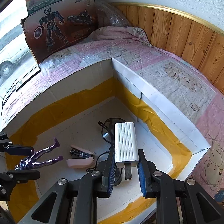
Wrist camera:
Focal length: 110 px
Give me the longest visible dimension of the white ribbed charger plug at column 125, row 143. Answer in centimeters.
Probably 5.9 centimeters.
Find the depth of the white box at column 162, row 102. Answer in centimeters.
It's about 14.6 centimeters away.
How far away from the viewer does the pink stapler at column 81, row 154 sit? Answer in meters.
Around 0.203 meters.
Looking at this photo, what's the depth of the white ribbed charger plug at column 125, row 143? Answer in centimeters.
Roughly 10.6 centimeters.
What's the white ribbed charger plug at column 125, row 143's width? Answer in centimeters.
Close to 2.1 centimeters.
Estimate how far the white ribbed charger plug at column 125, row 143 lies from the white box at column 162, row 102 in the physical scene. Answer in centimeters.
It's about 8.1 centimeters.
